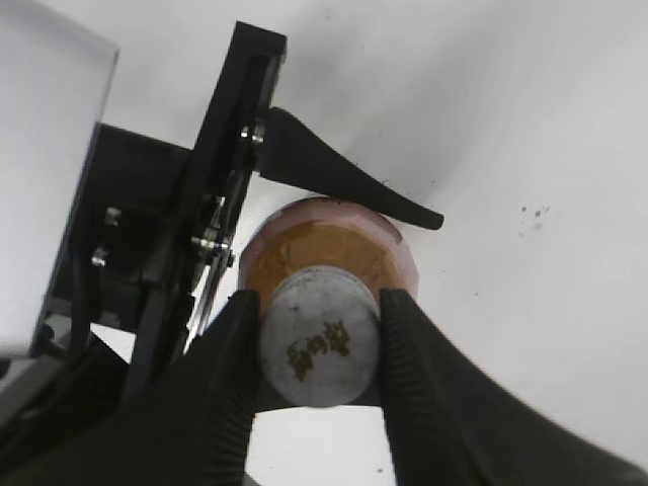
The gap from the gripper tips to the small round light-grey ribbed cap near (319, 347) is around 12 mm.
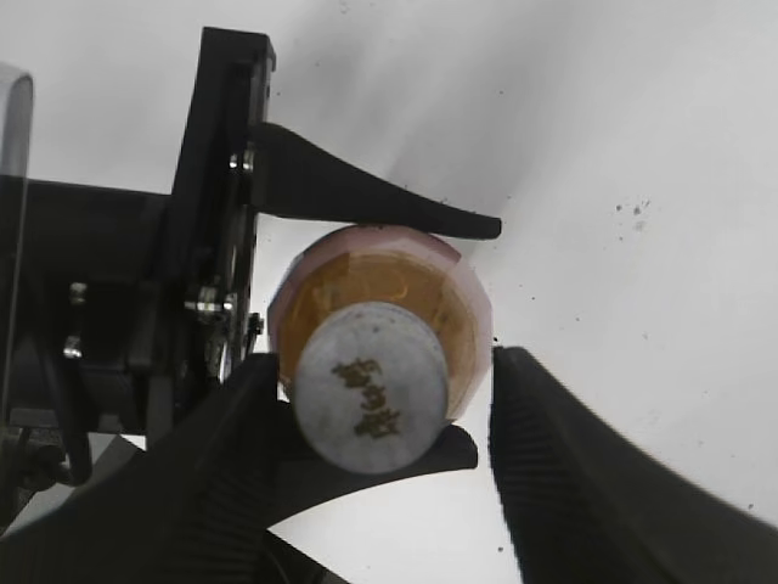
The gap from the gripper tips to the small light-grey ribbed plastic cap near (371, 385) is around 16 mm.
